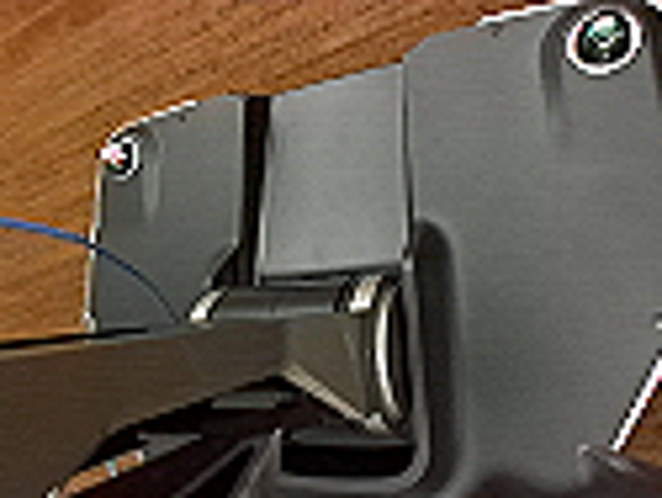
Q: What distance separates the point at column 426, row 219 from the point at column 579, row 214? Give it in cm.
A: 12.8 cm
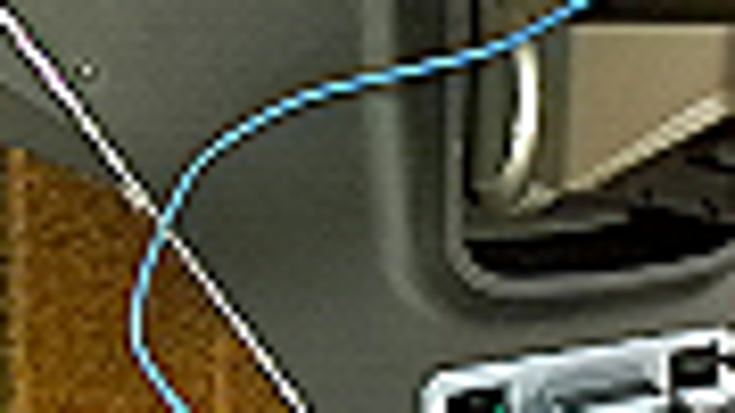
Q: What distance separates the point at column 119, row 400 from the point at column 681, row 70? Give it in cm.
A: 61.7 cm
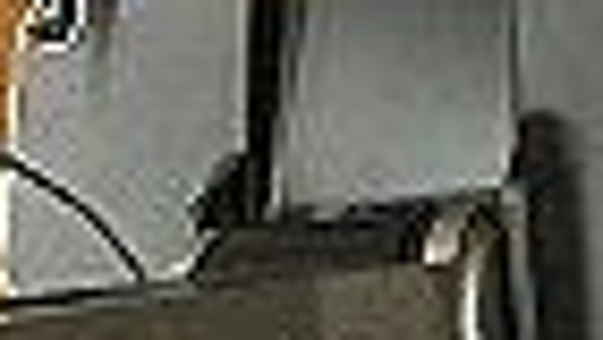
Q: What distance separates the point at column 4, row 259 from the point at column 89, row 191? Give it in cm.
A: 10.4 cm
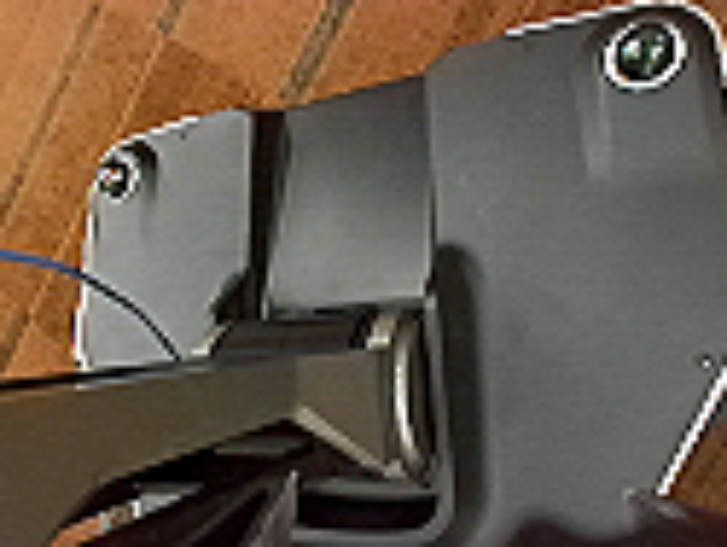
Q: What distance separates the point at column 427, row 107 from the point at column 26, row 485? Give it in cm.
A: 39.6 cm
